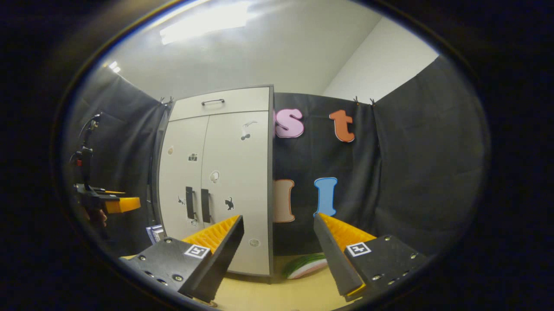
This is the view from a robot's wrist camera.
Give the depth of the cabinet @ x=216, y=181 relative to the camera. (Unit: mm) 464 millimeters
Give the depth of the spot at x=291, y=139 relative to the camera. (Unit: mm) 845 millimeters
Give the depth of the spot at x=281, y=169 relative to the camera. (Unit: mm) 819 millimeters
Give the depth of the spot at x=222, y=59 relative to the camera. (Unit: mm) 1323 millimeters
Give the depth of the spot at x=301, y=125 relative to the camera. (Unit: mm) 856 millimeters
